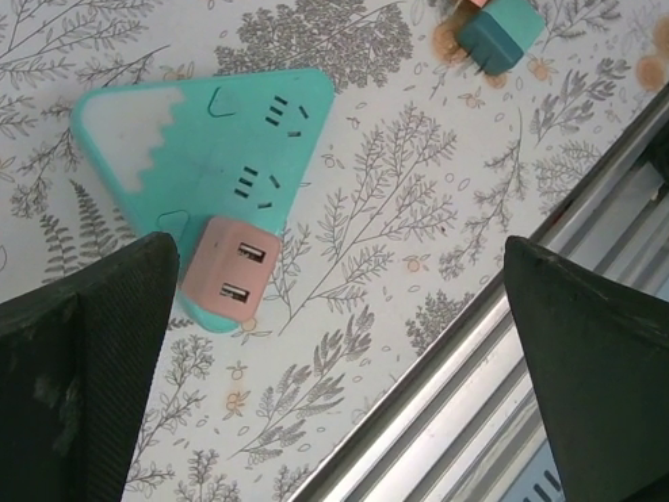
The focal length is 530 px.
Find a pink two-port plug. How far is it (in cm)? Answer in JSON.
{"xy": [230, 272], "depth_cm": 22.2}
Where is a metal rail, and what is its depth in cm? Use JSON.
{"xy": [485, 360], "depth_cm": 34.1}
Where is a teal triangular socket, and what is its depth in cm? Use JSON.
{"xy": [203, 157], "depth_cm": 26.6}
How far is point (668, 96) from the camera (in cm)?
41.7
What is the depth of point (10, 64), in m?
0.28
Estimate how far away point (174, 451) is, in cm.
28.0
